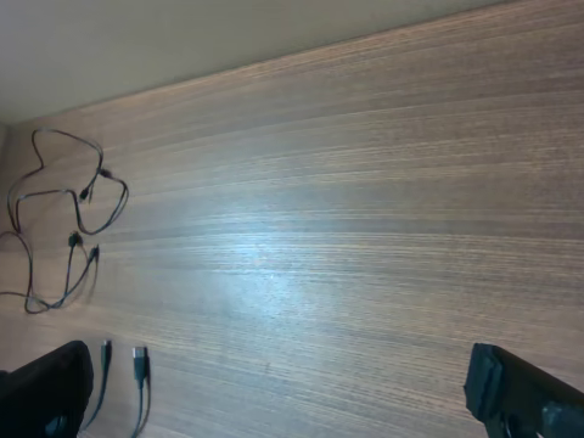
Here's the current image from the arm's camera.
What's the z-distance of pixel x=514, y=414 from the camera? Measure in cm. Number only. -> 8
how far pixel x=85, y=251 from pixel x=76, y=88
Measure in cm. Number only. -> 28
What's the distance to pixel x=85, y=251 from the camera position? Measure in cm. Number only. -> 60
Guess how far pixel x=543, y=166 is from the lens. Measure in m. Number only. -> 0.33
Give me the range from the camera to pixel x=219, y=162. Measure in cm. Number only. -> 51
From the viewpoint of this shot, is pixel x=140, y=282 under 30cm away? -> no
